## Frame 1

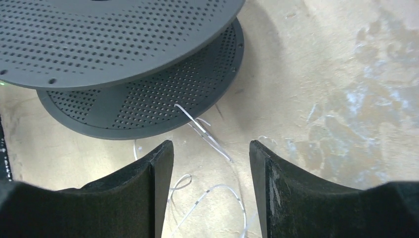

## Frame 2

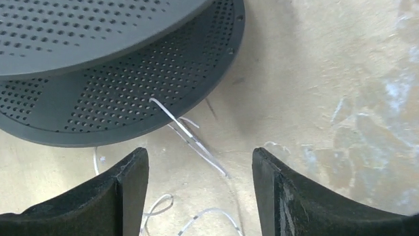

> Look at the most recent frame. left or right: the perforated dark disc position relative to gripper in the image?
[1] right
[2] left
[2] left
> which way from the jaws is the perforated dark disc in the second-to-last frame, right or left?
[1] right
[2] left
[2] left
